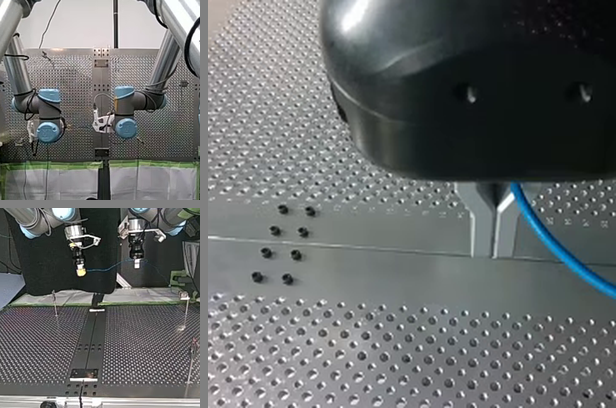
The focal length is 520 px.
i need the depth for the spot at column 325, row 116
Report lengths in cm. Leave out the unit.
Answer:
70.4
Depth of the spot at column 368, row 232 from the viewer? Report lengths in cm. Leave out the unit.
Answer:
56.7
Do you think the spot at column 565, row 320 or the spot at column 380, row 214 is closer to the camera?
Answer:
spot at column 565, row 320
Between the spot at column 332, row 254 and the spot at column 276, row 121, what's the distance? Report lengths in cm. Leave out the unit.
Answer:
24.0
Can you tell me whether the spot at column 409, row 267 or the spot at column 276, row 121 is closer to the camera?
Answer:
spot at column 409, row 267
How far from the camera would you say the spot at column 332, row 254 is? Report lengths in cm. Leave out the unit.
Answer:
54.8
